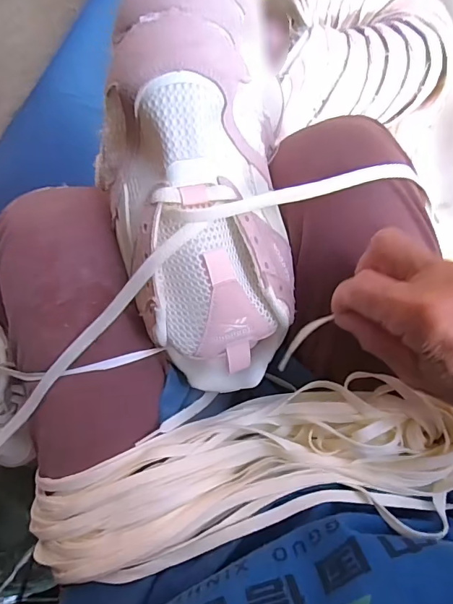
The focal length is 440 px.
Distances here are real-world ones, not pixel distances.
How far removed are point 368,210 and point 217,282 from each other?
10.3 centimetres

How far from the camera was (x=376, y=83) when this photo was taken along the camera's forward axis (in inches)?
26.69

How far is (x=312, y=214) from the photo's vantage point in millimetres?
285

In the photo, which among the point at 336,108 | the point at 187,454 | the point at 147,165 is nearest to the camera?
the point at 147,165

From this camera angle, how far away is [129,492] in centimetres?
27.9

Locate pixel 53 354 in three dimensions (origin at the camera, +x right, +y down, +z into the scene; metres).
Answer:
(-0.111, 0.035, 0.285)

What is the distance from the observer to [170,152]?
0.245 meters

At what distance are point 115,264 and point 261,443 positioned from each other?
0.159m

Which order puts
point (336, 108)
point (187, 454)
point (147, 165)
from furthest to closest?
point (336, 108), point (187, 454), point (147, 165)

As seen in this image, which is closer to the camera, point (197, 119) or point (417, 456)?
point (197, 119)

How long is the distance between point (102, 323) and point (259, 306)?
0.097 m

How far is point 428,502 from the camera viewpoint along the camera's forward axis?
0.892 ft

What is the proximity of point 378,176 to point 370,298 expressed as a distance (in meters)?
0.091

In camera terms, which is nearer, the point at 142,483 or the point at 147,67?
the point at 147,67

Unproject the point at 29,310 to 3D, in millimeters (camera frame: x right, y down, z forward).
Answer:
(-126, 6, 287)

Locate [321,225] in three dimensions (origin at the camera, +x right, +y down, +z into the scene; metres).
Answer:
(0.059, -0.046, 0.283)

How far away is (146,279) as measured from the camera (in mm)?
258

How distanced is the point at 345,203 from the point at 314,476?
0.578 ft

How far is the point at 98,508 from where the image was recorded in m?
0.281

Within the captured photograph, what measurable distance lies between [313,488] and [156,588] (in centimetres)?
11.9

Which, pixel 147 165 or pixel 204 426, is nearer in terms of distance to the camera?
pixel 147 165

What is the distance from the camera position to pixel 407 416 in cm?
28.1

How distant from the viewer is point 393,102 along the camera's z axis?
0.691 metres
